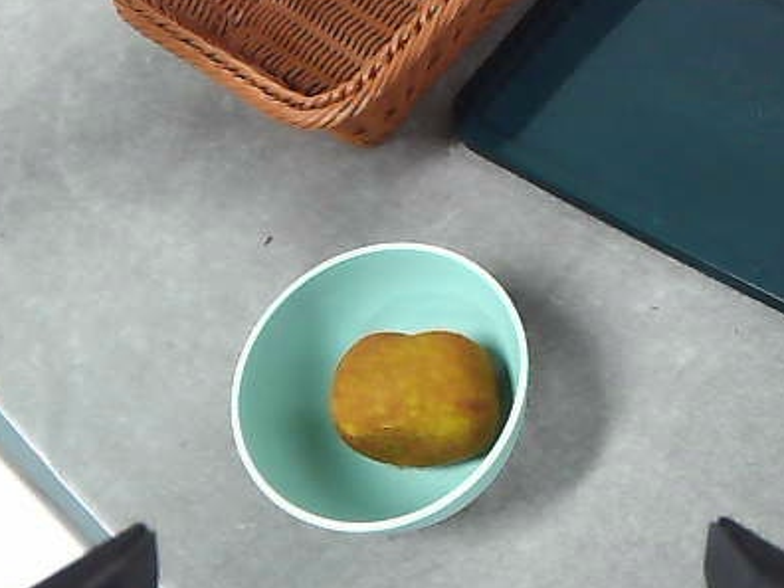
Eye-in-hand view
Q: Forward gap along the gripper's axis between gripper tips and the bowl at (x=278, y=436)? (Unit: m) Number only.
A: 0.217
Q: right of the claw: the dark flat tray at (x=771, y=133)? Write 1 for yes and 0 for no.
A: 1
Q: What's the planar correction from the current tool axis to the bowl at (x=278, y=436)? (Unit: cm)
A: left: 6.2, then down: 9.6
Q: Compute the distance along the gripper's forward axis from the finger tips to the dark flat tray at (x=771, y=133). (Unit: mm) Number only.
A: 300
